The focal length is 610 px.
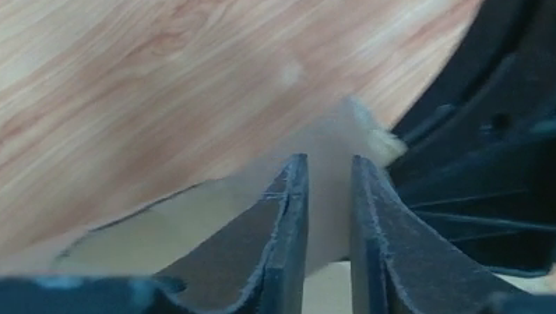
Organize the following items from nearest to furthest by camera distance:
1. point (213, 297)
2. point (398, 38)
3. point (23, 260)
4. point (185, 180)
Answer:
point (213, 297) → point (23, 260) → point (185, 180) → point (398, 38)

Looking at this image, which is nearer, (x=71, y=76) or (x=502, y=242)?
(x=502, y=242)

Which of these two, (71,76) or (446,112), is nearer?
(446,112)

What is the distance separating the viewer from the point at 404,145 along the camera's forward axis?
0.607 feet

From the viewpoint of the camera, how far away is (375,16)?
45.5 centimetres

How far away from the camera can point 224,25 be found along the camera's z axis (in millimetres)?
415

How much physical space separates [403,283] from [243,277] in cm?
2.0

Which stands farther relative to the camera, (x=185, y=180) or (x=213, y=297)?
(x=185, y=180)

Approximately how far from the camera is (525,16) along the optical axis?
155 millimetres

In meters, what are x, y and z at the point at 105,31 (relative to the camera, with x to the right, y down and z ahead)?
(-0.109, -0.081, 0.390)

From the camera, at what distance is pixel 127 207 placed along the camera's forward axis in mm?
383

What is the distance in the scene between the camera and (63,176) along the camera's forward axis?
373 millimetres

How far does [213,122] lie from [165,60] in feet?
0.166

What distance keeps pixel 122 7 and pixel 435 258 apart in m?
0.351

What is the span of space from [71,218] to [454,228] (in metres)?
0.255

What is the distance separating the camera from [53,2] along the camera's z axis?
0.381m

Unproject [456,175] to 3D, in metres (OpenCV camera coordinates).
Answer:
(0.051, 0.005, 0.170)

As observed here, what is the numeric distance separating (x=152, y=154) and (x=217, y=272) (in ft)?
1.047

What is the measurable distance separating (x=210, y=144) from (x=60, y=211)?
0.097m

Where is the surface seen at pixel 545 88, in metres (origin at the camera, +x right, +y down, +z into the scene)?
(0.065, -0.017, 0.141)

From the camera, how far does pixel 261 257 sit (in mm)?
86

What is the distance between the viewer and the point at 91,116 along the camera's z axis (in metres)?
0.382

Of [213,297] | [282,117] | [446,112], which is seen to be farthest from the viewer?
[282,117]
